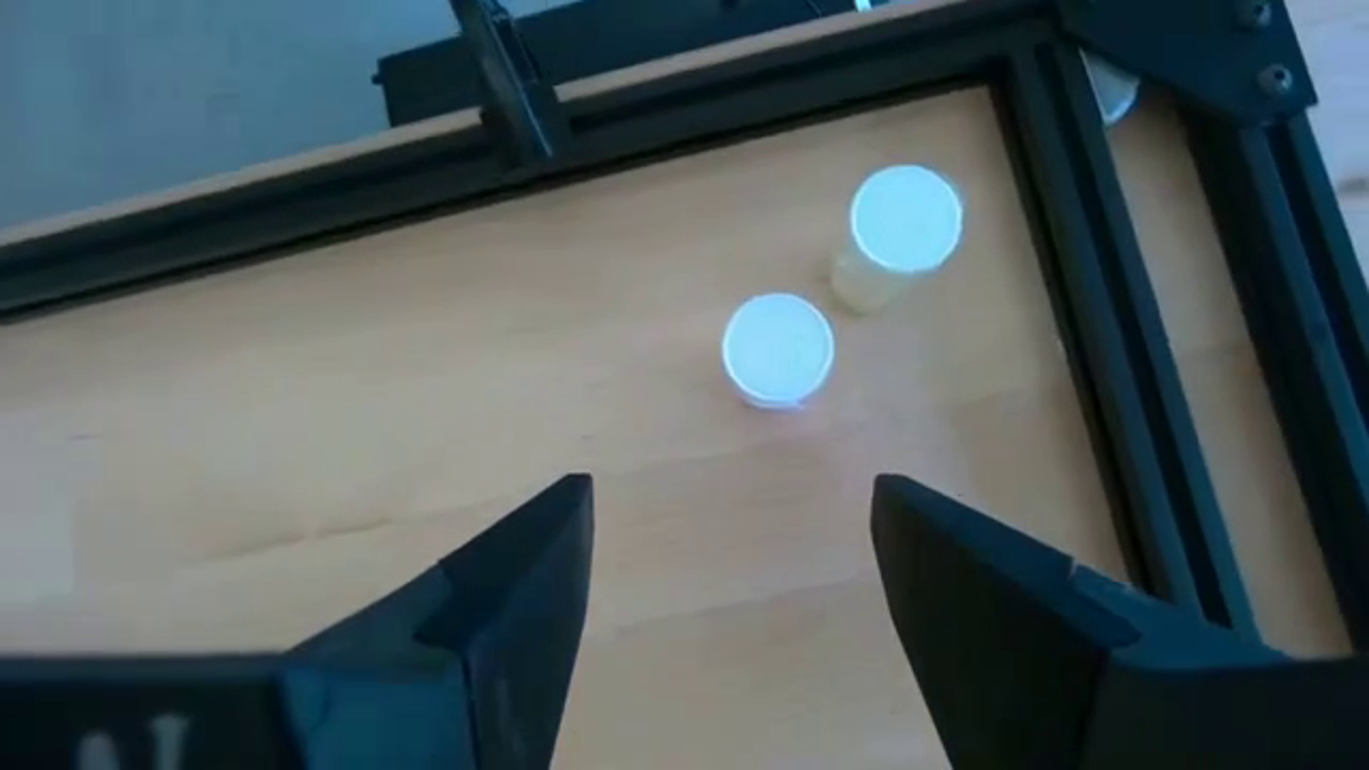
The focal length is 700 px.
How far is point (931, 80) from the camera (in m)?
0.226
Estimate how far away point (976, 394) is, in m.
0.222
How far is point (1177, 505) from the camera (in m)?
0.197
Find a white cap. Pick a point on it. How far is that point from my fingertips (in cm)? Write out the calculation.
Where the fingertips would meet: pixel (747, 500), depth ≈ 10.9 cm
White cap: pixel (777, 339), depth ≈ 16.7 cm
Forward = object depth - fingertip depth = 16.7 - 10.9 = 5.8 cm
Right of the fingertips ≈ 1.3 cm
Down from the fingertips ≈ -2.9 cm
Straight-line distance = sqrt(forward^2 + right^2 + down^2) = sqrt(5.8^2 + 1.3^2 + (-2.9)^2) = 6.6 cm
